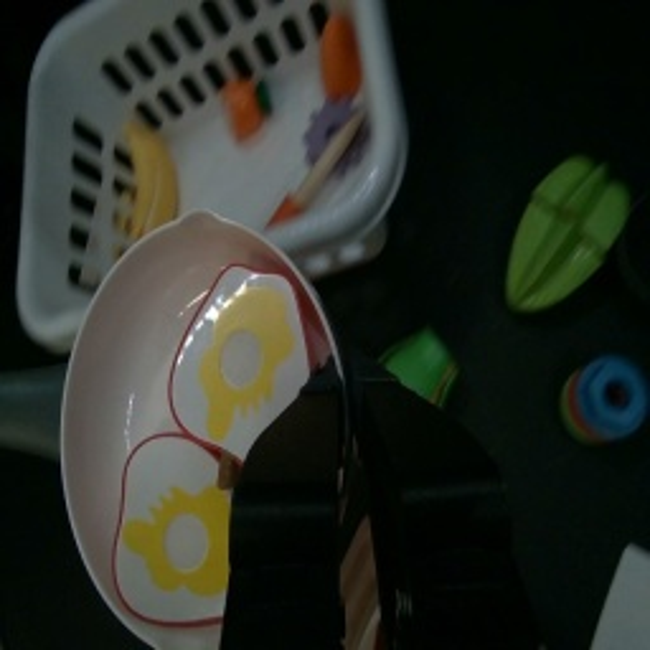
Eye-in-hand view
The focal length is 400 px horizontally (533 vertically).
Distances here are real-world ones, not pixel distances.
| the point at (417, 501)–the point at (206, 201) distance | 37cm. |
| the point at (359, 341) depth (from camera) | 32cm. |
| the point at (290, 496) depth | 7cm. |
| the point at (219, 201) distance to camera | 39cm. |
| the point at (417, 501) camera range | 7cm. |
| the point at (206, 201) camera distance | 39cm. |
